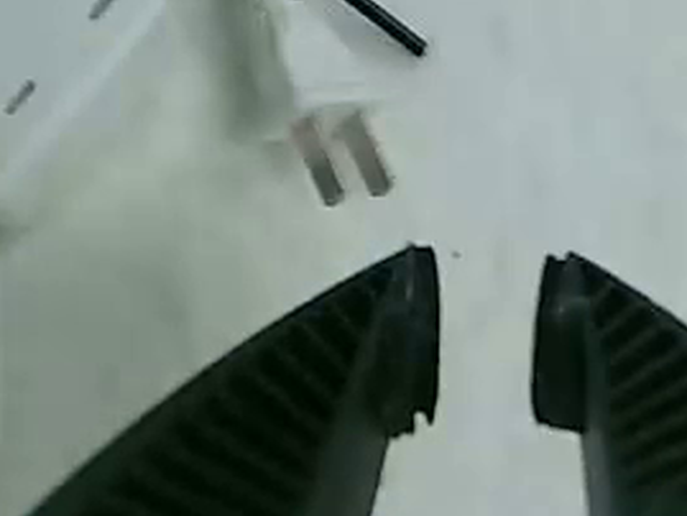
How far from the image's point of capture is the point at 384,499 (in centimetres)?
20.0

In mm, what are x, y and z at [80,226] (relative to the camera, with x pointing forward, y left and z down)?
(214, 46, -6)

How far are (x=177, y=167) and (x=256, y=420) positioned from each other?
0.117m

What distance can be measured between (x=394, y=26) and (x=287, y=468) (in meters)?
0.141

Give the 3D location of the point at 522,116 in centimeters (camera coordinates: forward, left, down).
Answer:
(22.4, -3.5, -2.8)

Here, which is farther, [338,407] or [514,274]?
[514,274]

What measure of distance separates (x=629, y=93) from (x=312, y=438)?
5.63 inches

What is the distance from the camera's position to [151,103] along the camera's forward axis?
223 millimetres

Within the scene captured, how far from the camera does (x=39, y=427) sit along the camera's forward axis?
0.202 metres

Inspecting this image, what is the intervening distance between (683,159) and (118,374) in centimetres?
11.2

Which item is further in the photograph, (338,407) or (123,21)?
(123,21)

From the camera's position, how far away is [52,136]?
22.0 centimetres

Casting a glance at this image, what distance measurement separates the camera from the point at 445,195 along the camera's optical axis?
0.218 meters

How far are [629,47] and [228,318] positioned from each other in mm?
97

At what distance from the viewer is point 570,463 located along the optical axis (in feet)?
0.665

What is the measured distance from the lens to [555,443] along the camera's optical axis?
204mm

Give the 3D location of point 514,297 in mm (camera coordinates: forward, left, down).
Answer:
(212, -31, 8)

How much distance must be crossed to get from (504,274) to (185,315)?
57 mm

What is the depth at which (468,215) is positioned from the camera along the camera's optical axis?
0.217 meters

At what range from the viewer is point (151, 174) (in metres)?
0.218
